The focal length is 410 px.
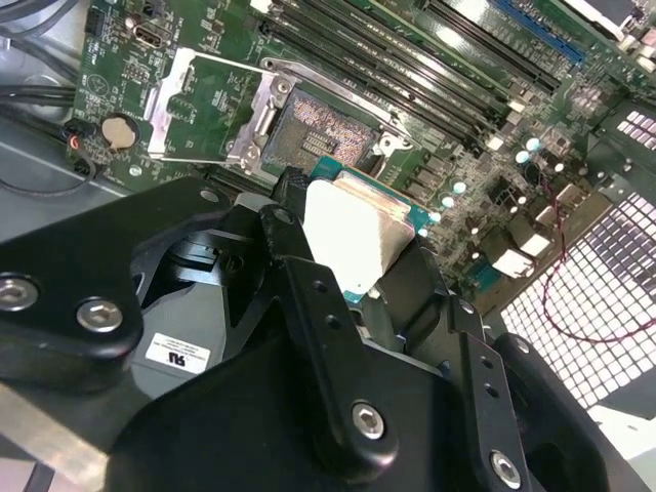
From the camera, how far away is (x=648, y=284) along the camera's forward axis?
0.200 metres

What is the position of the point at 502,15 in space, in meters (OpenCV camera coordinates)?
(0.093, -0.120, 0.212)

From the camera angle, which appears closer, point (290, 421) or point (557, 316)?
point (290, 421)

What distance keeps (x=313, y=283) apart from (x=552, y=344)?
0.684 ft

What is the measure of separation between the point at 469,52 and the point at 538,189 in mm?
104

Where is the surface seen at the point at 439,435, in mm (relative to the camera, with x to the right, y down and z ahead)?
(21, 35, 75)

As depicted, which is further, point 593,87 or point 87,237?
point 593,87

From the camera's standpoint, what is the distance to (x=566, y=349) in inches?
8.96

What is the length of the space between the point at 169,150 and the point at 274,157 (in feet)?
0.223

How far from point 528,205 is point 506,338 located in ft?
0.632

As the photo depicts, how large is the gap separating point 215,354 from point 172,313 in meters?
0.033

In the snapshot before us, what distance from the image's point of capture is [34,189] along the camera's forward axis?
0.240 m

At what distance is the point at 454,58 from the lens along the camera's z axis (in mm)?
222

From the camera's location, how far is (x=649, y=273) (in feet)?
0.663

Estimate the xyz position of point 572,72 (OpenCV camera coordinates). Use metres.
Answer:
(0.139, -0.097, 0.226)

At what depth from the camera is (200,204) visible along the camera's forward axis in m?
0.098

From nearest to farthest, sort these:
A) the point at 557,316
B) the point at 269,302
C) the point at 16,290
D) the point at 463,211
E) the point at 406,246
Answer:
1. the point at 16,290
2. the point at 269,302
3. the point at 406,246
4. the point at 557,316
5. the point at 463,211

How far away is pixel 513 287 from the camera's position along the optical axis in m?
0.283

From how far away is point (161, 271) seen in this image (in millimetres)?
98

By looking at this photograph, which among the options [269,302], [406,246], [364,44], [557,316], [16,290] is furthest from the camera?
[557,316]

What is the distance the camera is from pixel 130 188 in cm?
27.7

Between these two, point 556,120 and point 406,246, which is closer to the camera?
point 406,246

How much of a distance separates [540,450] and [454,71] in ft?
0.646
